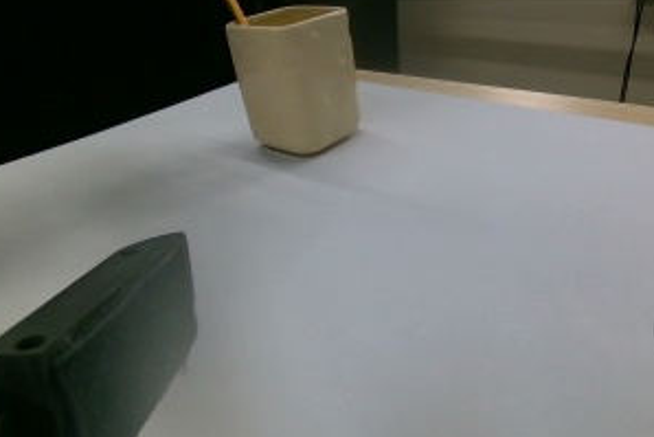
<question>Teleop here, how wide is the cup near (295, 77) so I can set the jaws?</question>
<answer>around 98 millimeters</answer>
<question>how far away is the cup near (295, 77) from the camera in this shot</question>
<answer>around 376 millimeters</answer>
